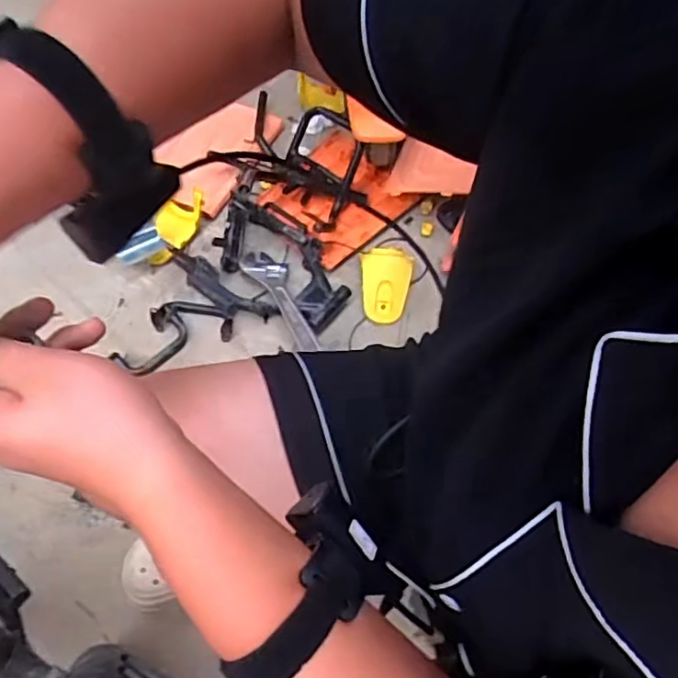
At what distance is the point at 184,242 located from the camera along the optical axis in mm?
1245

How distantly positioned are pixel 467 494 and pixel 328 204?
3.444ft

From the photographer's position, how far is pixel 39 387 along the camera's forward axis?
29.3cm

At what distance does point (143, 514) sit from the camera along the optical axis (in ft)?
0.982

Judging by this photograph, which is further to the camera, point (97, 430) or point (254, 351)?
point (254, 351)

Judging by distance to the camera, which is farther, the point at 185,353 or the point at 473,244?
the point at 185,353

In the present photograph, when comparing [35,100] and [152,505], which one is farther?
[152,505]

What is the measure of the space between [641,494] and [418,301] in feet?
3.034

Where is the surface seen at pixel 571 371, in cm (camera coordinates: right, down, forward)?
(10.4, 1.5, 27.7)

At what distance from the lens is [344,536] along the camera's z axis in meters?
0.366

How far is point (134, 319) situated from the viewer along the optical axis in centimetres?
116.4

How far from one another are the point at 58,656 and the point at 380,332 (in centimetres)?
72.9

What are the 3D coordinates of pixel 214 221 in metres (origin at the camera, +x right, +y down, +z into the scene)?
(-0.253, -0.238, 1.260)

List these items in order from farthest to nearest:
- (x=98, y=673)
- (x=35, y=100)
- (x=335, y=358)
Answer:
(x=98, y=673) > (x=335, y=358) > (x=35, y=100)

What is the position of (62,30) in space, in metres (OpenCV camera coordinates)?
(-0.130, -0.145, 0.291)

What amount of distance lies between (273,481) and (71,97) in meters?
0.320

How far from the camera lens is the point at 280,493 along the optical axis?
0.498 metres

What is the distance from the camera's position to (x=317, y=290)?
1.177 metres

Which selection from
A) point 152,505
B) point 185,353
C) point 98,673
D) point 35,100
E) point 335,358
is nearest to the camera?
point 35,100

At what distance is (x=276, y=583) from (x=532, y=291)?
0.185 m

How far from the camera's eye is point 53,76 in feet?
0.912

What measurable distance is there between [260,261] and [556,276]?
3.274 ft

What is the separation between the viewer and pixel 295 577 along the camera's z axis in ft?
1.017
